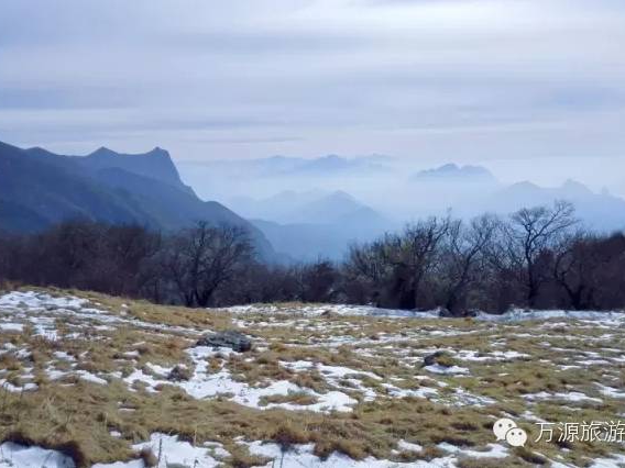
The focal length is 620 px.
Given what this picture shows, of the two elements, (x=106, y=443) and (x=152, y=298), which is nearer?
(x=106, y=443)

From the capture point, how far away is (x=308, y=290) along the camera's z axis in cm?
6651

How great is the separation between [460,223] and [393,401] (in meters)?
54.6

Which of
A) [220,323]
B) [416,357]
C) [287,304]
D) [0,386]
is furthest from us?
[287,304]

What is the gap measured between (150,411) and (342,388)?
4.78m

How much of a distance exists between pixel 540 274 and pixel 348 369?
38.3 m

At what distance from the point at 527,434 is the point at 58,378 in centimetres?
888

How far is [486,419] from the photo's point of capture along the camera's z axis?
11.5 meters

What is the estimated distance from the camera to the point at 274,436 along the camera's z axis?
9302 mm

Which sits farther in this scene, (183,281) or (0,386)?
(183,281)

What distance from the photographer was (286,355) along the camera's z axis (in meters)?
16.9

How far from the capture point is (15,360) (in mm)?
13195

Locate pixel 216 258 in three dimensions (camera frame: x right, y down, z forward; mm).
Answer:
(-9335, 2405, 60033)

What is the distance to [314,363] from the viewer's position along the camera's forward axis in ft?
53.4

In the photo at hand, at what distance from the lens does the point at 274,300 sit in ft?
220

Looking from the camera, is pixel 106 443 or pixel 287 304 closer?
pixel 106 443

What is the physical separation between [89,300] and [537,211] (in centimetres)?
4736

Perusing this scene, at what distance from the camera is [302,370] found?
49.8ft

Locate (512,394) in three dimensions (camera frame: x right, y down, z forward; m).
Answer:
(4.73, 3.82, 14.83)

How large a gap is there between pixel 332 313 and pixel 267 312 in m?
3.70

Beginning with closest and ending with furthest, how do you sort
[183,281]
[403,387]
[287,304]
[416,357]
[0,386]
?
[0,386] < [403,387] < [416,357] < [287,304] < [183,281]

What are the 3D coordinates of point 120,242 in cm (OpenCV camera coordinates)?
(-2179, 94, 7005)

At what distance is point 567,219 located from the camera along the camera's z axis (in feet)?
194
